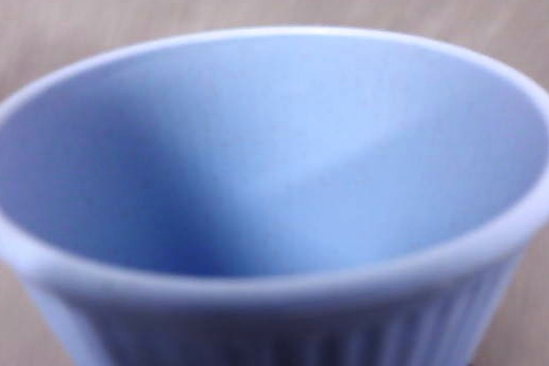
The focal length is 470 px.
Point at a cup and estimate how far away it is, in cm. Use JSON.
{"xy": [266, 229], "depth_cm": 11.9}
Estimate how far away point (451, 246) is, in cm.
4.9
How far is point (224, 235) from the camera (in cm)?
11.8
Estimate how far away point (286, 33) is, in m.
0.09
